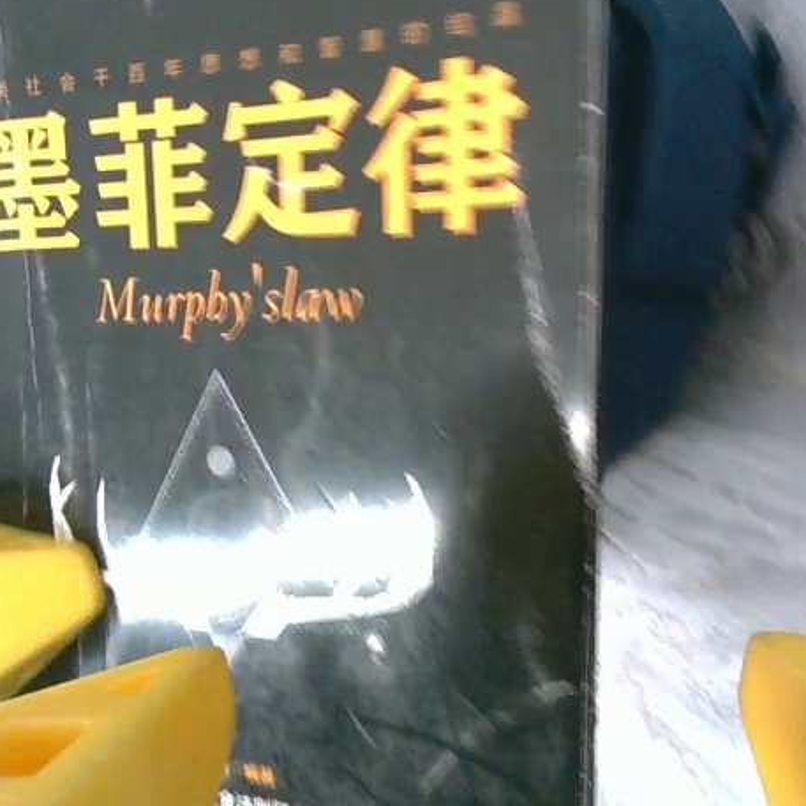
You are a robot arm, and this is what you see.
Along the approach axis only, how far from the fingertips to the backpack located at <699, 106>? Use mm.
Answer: Approximately 190 mm.
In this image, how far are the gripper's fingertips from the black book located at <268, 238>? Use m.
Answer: Approximately 0.074 m.
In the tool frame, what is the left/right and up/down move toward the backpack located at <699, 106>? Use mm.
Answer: 75 mm right, 63 mm up.
